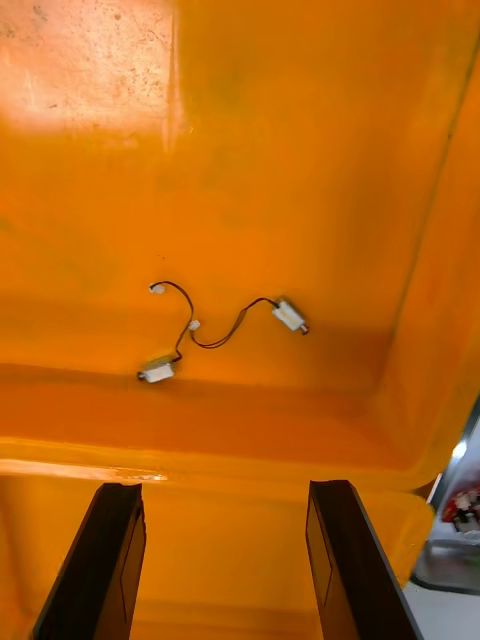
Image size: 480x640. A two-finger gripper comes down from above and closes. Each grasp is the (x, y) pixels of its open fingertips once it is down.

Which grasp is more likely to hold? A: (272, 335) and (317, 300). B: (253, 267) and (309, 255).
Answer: A

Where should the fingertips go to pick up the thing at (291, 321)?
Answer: [[271, 329], [308, 297]]

